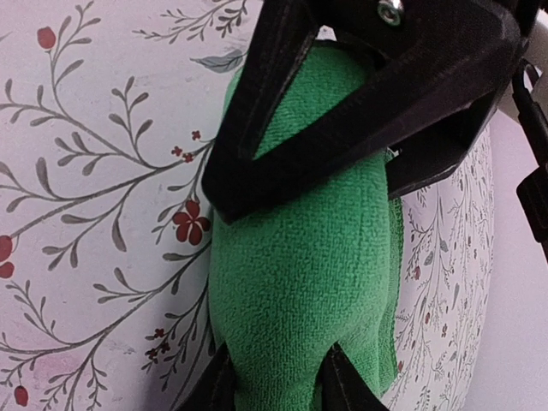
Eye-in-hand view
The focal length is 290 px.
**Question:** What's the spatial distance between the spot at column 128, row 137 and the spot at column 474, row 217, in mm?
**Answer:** 413 mm

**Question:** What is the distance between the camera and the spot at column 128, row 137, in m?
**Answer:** 0.092 m

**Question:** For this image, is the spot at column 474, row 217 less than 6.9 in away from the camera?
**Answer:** no

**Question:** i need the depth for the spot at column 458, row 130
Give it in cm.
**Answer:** 9.0 cm

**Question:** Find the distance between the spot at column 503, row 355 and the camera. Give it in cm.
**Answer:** 34.4 cm

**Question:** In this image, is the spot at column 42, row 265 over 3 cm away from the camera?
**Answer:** yes

